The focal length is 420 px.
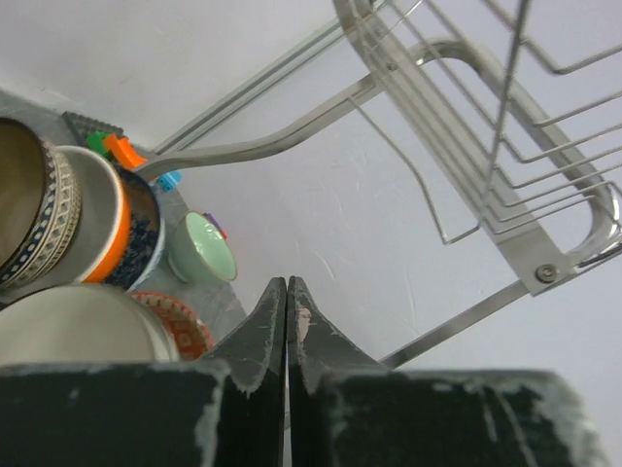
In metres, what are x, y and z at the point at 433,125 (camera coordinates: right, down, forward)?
(0.089, -0.078, 0.310)

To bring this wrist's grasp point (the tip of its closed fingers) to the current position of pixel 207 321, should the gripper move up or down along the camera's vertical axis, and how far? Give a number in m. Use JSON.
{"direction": "down", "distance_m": 0.109}

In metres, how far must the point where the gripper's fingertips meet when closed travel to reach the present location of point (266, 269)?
0.633

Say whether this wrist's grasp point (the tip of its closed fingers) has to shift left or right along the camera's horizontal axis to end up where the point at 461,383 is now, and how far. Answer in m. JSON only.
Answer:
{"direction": "right", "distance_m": 0.021}

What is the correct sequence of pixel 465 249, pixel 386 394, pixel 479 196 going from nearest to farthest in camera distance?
pixel 386 394 → pixel 479 196 → pixel 465 249

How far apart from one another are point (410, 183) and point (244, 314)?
0.372 m

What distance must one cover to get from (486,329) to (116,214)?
61.9 cm

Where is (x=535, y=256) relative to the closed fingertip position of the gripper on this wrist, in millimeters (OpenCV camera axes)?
(149, -5, 118)

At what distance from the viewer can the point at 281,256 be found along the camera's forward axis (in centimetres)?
77.2

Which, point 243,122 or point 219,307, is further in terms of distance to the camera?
point 243,122

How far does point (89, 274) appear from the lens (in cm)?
25.9

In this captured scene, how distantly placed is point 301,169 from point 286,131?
16.44 inches

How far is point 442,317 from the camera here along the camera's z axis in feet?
2.338

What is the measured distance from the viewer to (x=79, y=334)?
207 millimetres

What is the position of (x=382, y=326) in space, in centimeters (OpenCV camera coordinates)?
(12.2, 16.0, 73.1)

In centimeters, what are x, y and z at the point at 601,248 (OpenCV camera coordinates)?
(17.3, 0.9, 25.7)

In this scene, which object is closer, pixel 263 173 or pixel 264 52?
pixel 264 52

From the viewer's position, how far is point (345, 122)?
760mm

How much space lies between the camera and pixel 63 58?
507mm

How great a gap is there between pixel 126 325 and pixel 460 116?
255 millimetres

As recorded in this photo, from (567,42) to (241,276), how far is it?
25.73 inches

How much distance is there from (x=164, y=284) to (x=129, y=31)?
1.080 feet

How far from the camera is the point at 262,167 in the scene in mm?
788

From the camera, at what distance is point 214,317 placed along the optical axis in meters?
0.634

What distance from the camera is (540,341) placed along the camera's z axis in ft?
2.239

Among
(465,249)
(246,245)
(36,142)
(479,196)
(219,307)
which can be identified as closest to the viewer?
(36,142)

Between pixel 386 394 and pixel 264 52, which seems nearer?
pixel 386 394
